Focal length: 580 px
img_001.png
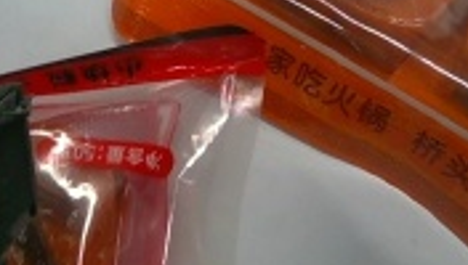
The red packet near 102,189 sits 5.6 in from the camera.
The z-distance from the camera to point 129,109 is 5.9 in.
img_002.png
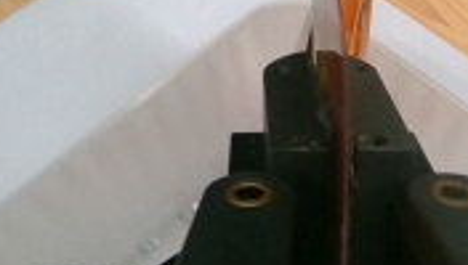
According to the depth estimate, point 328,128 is 3.3 in from the camera.
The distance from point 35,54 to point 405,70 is 9.4 in.
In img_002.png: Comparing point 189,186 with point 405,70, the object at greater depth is point 189,186.
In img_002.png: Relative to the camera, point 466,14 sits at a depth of 14.4 in.
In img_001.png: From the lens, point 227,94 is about 6.1 in away.
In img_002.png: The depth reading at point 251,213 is 2.7 in.
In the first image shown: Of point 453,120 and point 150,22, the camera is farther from point 150,22.
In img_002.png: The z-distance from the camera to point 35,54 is 14.5 in.
